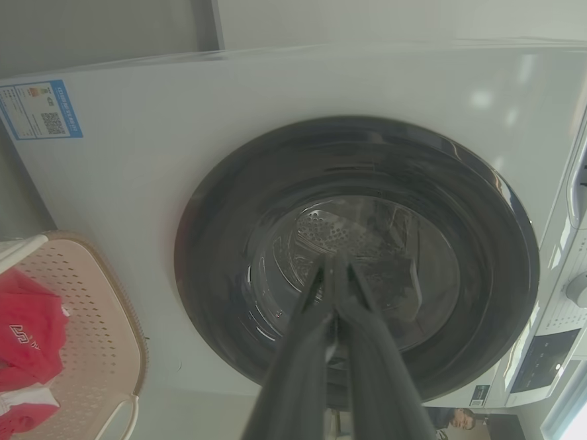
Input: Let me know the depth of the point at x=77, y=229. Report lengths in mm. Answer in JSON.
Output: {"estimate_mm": 538}
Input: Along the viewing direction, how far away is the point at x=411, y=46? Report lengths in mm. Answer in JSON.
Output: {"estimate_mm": 337}
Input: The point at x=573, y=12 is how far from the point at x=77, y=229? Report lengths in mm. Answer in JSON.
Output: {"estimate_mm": 1224}
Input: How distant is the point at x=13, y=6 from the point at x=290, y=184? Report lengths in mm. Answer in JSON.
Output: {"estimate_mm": 491}
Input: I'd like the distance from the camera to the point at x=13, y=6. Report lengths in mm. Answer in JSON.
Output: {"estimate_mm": 511}
